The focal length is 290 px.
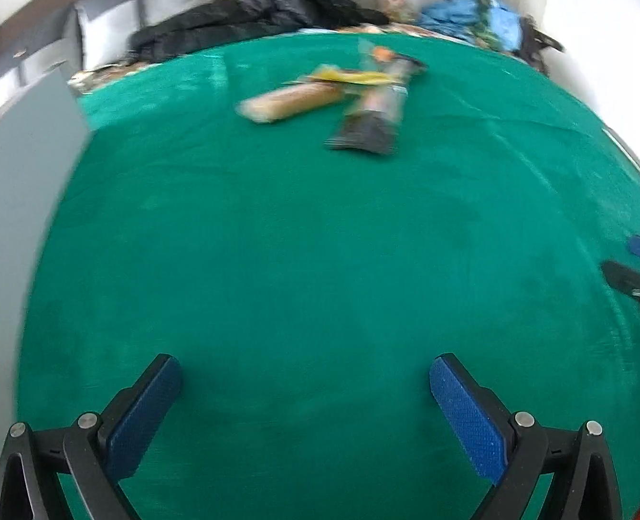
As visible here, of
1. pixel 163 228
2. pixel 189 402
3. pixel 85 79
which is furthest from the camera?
pixel 85 79

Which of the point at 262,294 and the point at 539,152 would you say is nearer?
the point at 262,294

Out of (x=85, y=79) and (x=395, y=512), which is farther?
(x=85, y=79)

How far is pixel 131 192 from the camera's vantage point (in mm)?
175

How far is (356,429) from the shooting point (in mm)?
100

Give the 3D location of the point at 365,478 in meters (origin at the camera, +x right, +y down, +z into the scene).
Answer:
(0.019, 0.082, 0.089)

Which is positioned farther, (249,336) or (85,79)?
(85,79)

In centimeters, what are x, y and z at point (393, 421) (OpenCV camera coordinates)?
(3.0, 6.3, 10.2)

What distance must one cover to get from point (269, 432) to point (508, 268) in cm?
14.7

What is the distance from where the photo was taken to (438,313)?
0.13 m

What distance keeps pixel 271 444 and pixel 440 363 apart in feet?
0.24

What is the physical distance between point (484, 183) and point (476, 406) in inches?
6.42

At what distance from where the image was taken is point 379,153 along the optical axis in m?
0.19

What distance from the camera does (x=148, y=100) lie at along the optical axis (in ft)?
0.88

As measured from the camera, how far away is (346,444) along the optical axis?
0.10 metres

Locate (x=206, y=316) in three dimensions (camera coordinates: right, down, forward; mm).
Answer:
(-52, 26, 126)

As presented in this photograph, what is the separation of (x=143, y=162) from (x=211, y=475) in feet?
0.72

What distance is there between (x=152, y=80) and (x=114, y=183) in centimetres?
25.0

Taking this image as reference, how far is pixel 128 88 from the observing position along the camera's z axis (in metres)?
0.31

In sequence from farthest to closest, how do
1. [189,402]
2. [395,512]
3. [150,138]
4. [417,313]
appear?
[150,138] > [417,313] > [189,402] > [395,512]

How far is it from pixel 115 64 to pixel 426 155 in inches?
43.72

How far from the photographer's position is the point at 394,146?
0.20 m

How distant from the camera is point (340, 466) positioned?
92 millimetres
